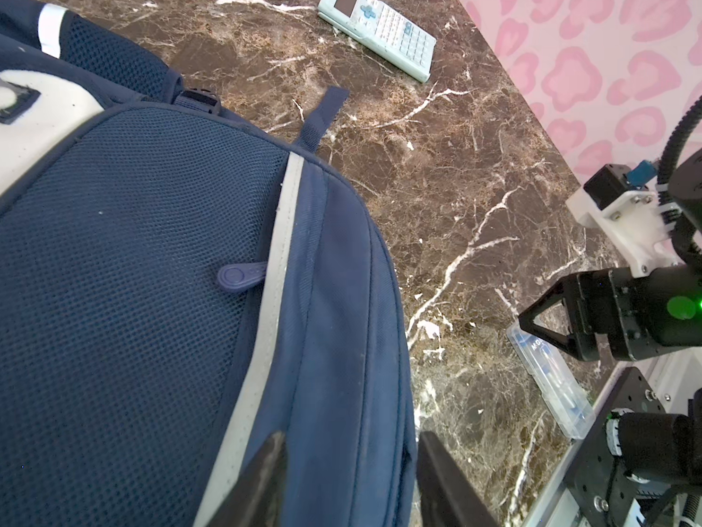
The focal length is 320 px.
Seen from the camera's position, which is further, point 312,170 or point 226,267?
point 312,170

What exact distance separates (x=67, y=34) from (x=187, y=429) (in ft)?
0.812

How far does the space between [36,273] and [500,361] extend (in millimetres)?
372

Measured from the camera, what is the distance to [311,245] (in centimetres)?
18.9

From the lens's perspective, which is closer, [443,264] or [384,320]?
[384,320]

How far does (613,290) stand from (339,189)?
8.67 inches

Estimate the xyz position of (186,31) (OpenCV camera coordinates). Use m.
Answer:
(-0.163, -0.215, 0.317)

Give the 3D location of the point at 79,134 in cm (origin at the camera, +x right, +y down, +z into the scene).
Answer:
(-13.7, -6.1, 16.1)

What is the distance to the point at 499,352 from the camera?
1.138 feet

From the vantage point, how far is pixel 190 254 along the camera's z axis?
0.522ft

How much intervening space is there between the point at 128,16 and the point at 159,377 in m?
0.331

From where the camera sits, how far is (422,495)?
3.57 inches

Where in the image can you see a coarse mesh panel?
(105, 279)

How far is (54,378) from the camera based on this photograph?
0.122 metres

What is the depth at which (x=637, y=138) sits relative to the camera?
1.649 ft

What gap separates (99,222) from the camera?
5.77 inches

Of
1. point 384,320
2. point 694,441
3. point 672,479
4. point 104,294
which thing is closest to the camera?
point 104,294

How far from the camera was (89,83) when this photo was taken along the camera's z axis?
0.665 feet
